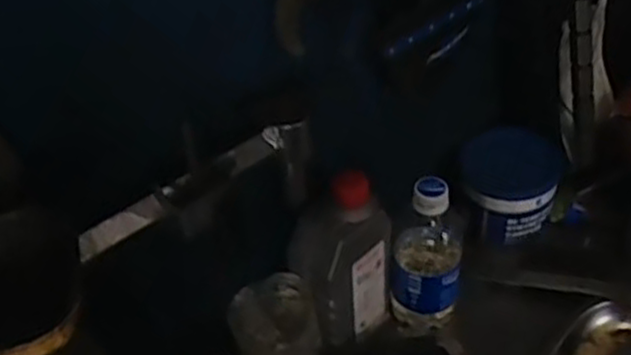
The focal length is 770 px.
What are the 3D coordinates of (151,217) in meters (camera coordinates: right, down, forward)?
(-0.105, 0.026, 0.508)

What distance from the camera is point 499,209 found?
0.745 meters

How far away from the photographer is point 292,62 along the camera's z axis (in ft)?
1.822

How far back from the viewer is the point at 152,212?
0.508m

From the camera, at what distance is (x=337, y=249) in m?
0.615

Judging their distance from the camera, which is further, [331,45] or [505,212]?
[505,212]

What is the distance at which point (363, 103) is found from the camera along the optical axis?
0.613 m

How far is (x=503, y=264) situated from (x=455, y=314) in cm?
7.5

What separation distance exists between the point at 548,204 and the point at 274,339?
0.306 meters

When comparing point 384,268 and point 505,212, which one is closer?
point 384,268

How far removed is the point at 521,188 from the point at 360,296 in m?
0.222

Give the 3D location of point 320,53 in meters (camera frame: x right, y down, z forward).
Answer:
(0.004, -0.092, 0.575)

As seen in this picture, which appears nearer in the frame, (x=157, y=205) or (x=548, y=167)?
(x=157, y=205)

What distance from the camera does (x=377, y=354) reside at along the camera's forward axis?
675 mm

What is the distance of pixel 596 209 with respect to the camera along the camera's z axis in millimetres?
782

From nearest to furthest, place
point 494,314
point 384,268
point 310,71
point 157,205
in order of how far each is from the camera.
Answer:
point 157,205 < point 310,71 < point 384,268 < point 494,314

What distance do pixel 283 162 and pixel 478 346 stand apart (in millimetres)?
281

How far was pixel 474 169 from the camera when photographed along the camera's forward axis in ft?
2.451

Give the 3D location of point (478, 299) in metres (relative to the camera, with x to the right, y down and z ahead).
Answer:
(0.162, 0.121, 0.753)

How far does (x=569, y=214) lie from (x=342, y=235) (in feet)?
1.001

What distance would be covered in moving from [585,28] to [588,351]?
303mm

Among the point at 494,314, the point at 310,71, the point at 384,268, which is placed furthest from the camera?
the point at 494,314

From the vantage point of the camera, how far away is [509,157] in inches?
30.05
